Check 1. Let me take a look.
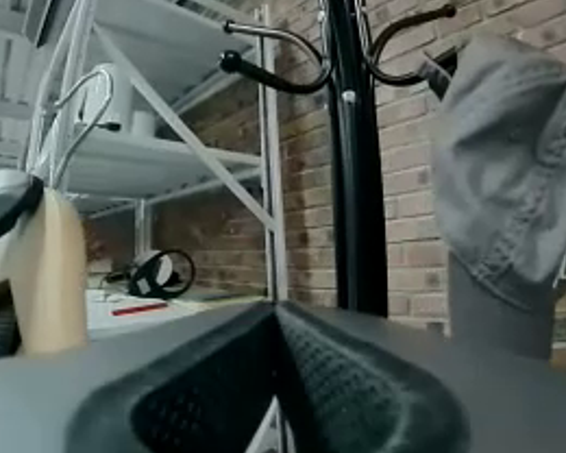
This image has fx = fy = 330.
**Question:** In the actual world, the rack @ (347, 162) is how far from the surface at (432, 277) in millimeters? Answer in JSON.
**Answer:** {"result_mm": 560}

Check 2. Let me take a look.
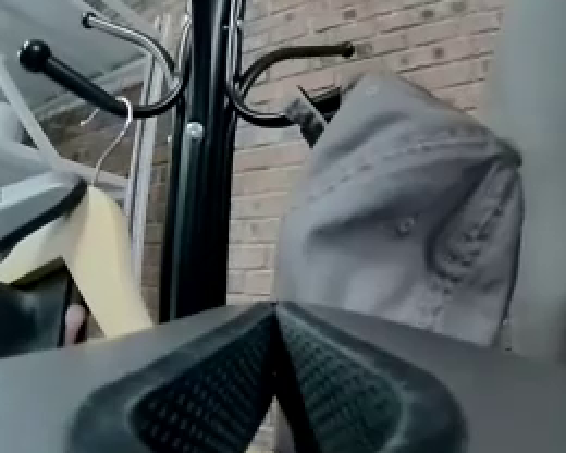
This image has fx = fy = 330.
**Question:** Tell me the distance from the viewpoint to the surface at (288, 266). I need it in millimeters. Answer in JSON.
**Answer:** {"result_mm": 142}

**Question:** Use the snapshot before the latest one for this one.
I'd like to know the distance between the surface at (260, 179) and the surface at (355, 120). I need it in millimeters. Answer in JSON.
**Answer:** {"result_mm": 710}

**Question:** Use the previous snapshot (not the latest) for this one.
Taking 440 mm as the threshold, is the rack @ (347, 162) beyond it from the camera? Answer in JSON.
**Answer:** {"result": false}

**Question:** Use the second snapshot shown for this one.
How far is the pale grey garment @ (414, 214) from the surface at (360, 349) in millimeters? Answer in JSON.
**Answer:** {"result_mm": 70}

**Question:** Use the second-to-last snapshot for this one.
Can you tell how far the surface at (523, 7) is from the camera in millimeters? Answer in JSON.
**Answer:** {"result_mm": 532}

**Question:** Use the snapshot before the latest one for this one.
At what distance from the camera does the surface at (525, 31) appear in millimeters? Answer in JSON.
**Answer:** {"result_mm": 543}

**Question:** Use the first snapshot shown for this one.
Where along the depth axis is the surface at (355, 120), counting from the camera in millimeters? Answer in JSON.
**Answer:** {"result_mm": 314}

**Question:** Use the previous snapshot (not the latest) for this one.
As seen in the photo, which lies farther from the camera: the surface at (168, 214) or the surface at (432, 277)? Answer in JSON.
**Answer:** {"result": "surface at (168, 214)"}

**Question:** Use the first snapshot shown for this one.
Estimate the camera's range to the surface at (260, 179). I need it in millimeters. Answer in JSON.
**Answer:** {"result_mm": 1008}

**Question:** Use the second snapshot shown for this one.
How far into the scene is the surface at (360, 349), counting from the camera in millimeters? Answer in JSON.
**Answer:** {"result_mm": 85}

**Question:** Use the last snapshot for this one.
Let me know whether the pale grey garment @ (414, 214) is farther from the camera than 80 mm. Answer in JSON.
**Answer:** {"result": true}

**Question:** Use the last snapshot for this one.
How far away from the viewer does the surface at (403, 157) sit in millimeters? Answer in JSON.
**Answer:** {"result_mm": 129}

